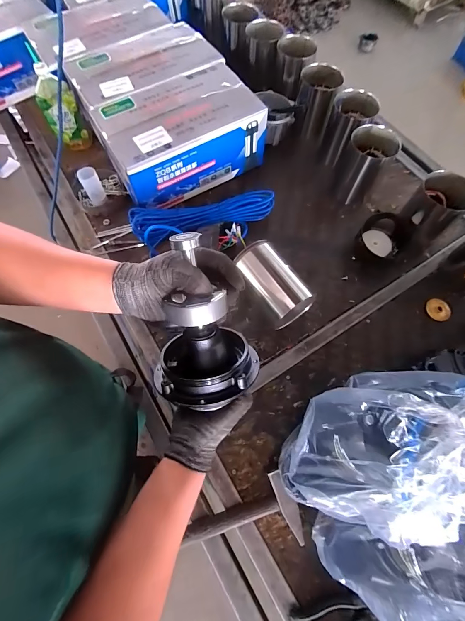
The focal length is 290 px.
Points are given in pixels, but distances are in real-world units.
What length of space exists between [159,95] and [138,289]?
26.92 inches

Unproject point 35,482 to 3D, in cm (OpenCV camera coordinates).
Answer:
(-15.9, 13.8, 23.7)

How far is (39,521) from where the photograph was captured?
22.2cm

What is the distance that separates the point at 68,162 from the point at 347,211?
33.10 inches

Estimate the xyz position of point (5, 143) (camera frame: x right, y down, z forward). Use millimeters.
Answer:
(-1508, -1104, 1949)

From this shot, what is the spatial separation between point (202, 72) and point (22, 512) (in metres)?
0.980

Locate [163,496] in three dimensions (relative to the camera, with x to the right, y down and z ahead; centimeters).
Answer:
(-8.7, 23.4, 37.1)

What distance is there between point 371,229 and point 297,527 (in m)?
0.706

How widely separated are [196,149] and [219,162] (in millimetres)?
92

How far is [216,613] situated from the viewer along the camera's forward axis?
119.1 centimetres

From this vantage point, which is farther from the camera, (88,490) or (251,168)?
(251,168)

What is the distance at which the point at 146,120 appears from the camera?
73.0 cm

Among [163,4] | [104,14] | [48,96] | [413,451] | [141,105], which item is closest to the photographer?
[413,451]

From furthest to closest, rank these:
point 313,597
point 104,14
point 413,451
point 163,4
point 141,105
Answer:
1. point 163,4
2. point 104,14
3. point 141,105
4. point 313,597
5. point 413,451

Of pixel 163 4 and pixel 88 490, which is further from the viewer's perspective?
pixel 163 4

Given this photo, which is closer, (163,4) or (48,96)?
(48,96)

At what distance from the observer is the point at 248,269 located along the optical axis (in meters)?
0.645

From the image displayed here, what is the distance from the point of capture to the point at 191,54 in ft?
2.708

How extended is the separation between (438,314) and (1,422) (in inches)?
33.82

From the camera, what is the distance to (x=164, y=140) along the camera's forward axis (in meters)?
0.704

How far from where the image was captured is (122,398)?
416 millimetres

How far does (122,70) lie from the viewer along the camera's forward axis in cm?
78.9

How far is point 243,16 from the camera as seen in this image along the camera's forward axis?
0.958m
